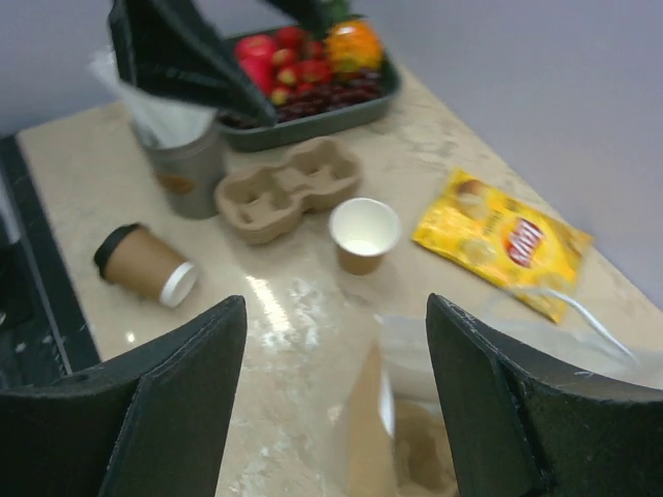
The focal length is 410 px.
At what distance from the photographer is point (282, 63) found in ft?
2.366

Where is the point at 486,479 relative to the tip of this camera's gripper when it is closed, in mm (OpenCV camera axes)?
(34, 32, -60)

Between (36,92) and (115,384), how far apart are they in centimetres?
83.4

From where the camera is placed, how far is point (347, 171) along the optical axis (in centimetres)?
61.8

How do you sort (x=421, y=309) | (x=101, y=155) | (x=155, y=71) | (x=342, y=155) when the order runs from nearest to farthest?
(x=155, y=71), (x=421, y=309), (x=342, y=155), (x=101, y=155)

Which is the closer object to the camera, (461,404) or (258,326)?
(461,404)

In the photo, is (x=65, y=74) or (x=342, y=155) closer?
(x=342, y=155)

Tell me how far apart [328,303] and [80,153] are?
488mm

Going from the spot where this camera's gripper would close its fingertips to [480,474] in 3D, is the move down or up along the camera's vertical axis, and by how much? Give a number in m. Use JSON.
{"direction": "down", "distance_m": 0.033}

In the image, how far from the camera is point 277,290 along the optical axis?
1.880ft

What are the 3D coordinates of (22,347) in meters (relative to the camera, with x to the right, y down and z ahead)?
(-0.398, 0.116, 0.505)

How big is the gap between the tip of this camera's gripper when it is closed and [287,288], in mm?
433

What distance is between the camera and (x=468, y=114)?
2.468 feet

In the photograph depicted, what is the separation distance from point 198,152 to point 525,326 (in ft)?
1.619

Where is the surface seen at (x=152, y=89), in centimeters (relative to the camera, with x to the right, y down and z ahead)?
(-10.7, -9.4, 23.1)

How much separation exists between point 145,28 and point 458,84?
65.2 cm

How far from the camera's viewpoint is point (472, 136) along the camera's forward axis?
0.752m

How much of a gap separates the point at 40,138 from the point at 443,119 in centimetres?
70.9

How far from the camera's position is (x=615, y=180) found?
573 millimetres

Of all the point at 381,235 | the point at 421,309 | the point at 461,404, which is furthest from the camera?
the point at 421,309

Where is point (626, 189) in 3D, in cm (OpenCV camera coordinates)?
(40.2, -9.1, 56.6)

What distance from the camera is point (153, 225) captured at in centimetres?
61.1

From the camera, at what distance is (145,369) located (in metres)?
0.080

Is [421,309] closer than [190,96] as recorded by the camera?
No

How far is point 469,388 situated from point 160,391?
7.0 centimetres

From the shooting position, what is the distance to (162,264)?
50.6 centimetres

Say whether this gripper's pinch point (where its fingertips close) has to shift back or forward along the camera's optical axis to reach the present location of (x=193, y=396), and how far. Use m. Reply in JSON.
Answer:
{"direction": "back", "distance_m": 0.055}
